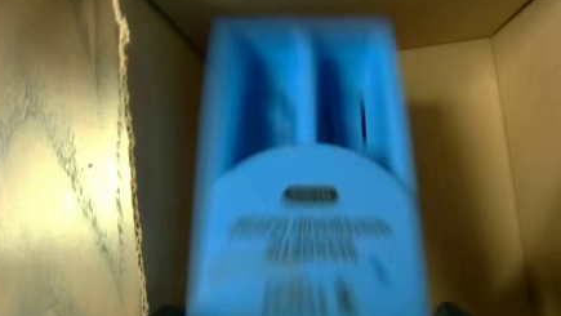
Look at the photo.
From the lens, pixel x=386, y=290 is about 0.091 m away.
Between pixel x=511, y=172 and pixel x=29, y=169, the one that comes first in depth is pixel x=511, y=172.
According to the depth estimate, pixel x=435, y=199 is 0.190 m from the camera.
